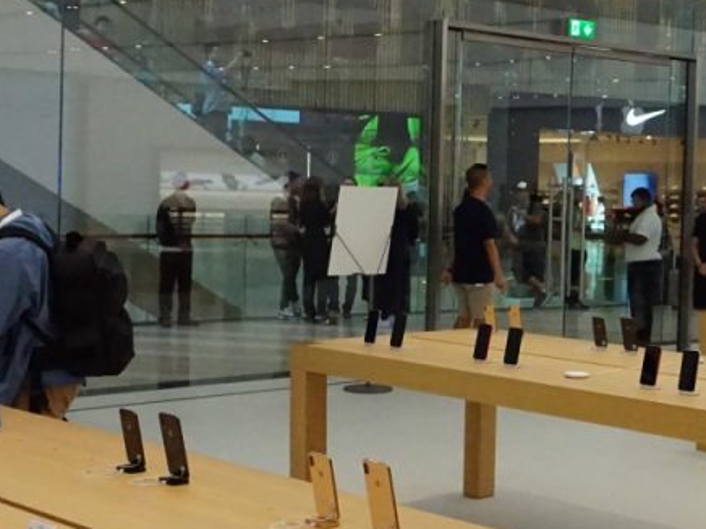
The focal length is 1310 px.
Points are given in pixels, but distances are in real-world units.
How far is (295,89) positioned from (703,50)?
15.2 feet

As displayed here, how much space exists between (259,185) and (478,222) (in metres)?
1.59

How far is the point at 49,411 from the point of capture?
14.7 feet

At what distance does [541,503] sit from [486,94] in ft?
15.8

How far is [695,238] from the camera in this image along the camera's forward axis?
991 cm

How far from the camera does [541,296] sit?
1070 centimetres

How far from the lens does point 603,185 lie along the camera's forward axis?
10.9 meters

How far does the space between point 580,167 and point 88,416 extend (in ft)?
15.4

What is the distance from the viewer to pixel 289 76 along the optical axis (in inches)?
373

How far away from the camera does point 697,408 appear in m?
4.13

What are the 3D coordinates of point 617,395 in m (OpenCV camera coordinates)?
(0.90, 0.45, 4.40)

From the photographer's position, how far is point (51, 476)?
3125 mm

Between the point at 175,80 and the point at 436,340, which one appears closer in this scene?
the point at 436,340

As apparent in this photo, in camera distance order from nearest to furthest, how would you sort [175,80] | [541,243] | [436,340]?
[436,340]
[175,80]
[541,243]

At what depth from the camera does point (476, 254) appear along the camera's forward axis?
8.98m

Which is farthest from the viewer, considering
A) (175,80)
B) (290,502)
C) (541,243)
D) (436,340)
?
(541,243)

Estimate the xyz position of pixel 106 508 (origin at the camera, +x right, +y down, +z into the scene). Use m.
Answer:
(-0.50, 0.50, 2.82)

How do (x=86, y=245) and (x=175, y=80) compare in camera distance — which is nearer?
(x=86, y=245)

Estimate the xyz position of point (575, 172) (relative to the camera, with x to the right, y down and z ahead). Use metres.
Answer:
(1.84, -0.76, 10.73)

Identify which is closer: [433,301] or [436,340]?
[436,340]

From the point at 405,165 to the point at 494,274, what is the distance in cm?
138

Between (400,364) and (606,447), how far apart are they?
2367mm

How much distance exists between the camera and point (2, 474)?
314 cm
